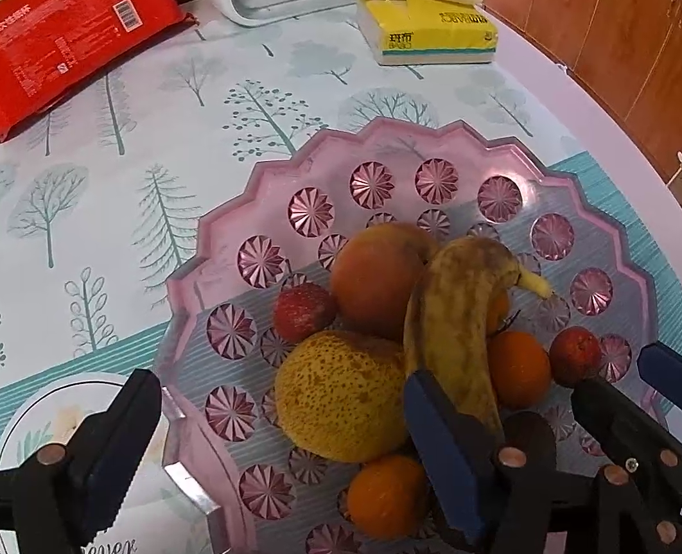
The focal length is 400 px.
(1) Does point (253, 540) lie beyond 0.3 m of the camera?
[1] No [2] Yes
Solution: [1]
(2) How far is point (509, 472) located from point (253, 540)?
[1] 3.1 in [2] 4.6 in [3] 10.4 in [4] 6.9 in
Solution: [2]
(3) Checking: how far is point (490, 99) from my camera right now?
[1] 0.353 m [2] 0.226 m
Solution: [1]
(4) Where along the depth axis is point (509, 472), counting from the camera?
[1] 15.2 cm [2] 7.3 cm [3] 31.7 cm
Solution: [2]
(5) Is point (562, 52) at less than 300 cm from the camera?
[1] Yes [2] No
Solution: [1]
